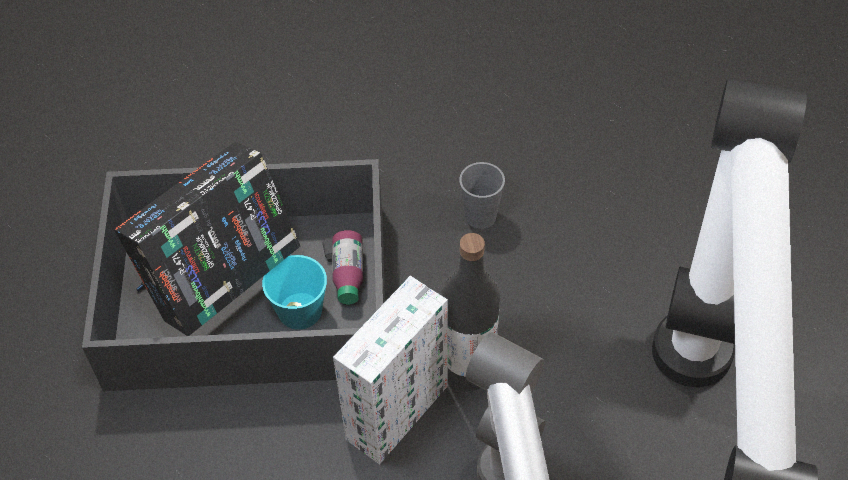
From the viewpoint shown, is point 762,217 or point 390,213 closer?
point 762,217

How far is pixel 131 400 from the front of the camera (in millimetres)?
1668

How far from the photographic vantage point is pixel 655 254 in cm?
179.9

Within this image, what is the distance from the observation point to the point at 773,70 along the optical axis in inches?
79.42

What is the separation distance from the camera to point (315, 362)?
164.0cm

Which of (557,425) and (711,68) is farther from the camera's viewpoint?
(711,68)

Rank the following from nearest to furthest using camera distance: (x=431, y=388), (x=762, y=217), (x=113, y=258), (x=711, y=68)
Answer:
1. (x=762, y=217)
2. (x=431, y=388)
3. (x=113, y=258)
4. (x=711, y=68)

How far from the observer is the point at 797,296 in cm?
175.1

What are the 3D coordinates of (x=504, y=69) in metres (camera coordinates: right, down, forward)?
(0.137, -0.290, 2.029)

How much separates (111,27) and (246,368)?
2.561 feet

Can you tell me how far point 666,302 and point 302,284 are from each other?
53.4cm

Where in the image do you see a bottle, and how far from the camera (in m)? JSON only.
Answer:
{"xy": [469, 309], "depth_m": 1.509}

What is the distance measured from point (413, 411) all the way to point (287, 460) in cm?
18.3

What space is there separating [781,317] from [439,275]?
564 mm

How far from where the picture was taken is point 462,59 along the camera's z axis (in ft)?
6.706

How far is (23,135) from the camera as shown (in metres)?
1.959

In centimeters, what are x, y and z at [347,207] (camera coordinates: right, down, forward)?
(-11.8, -5.0, 183.7)

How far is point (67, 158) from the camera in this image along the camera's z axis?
1928 millimetres
